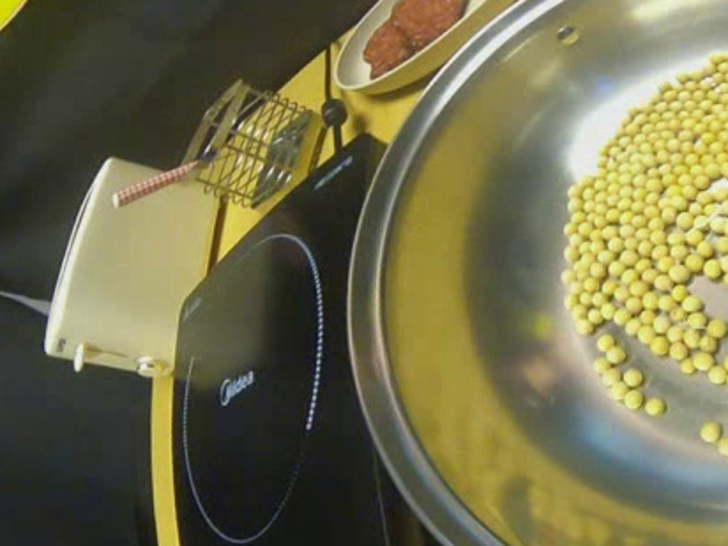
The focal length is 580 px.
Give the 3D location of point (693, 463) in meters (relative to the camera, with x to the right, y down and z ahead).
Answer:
(0.100, 0.066, 0.142)

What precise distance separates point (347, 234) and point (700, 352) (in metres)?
0.191

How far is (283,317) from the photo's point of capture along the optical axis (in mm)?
326

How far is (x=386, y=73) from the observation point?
445mm

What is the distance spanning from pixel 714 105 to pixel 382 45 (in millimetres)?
345

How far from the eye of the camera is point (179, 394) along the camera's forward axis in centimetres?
44.6

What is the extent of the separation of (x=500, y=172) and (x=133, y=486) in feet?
3.320

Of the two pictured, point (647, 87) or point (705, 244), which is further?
point (647, 87)

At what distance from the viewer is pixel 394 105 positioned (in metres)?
0.447

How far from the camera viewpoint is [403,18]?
454 millimetres

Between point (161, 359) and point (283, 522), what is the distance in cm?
34.2

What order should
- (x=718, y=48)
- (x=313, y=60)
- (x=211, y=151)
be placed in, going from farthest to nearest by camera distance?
1. (x=313, y=60)
2. (x=211, y=151)
3. (x=718, y=48)

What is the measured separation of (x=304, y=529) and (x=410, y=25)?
16.59 inches

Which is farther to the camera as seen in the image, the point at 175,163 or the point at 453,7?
the point at 175,163

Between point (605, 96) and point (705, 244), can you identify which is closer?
point (705, 244)

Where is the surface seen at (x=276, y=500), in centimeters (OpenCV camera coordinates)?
(-5.4, 12.7, 27.5)

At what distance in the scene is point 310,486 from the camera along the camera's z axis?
9.94 inches

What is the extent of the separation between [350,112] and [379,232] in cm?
29.5

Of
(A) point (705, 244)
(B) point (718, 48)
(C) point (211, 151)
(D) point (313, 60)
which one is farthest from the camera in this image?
(D) point (313, 60)

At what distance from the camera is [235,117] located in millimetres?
427

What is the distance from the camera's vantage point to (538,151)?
0.243 m

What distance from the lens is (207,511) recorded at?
34.8 centimetres

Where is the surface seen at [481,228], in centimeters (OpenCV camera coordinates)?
(4.9, -2.1, 23.9)
